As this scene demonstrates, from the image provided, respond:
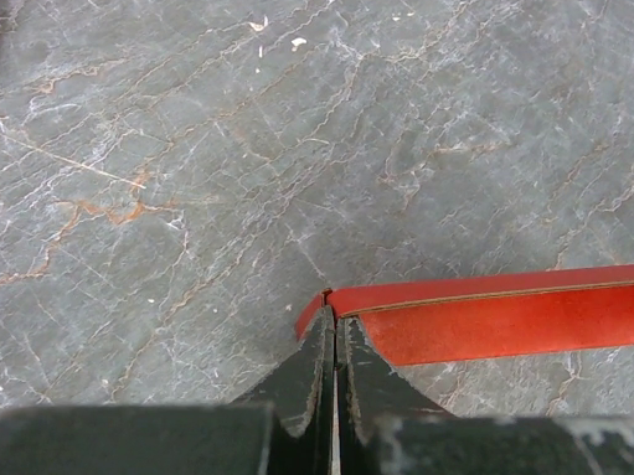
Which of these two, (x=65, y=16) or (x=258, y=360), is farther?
(x=65, y=16)

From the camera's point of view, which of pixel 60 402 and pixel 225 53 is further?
pixel 225 53

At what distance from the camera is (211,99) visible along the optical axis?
10.46 inches

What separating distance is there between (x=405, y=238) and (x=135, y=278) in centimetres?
13.2

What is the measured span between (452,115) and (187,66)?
0.150 m

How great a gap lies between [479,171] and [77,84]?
0.218m

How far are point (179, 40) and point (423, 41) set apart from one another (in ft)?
0.467

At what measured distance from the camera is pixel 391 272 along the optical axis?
0.243 m

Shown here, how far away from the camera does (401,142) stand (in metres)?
0.271

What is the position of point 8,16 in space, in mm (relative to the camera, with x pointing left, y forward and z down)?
(162, 269, -116)

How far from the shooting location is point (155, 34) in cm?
27.6

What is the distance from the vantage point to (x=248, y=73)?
0.274 m

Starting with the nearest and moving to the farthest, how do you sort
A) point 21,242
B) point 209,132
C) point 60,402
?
1. point 60,402
2. point 21,242
3. point 209,132

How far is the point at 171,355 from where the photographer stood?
0.218 m

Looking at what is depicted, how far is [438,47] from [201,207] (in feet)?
0.569

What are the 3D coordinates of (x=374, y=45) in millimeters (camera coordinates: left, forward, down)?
(-34, 292, -114)

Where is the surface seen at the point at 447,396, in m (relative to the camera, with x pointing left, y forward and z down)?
(-0.062, 0.225, 0.075)

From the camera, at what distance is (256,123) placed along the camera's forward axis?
0.264 m

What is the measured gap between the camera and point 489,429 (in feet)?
0.105

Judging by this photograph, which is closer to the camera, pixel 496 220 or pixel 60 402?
pixel 60 402

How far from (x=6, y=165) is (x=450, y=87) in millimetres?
238

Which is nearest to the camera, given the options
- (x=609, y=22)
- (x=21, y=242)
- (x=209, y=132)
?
(x=21, y=242)

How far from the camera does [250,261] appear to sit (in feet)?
0.778
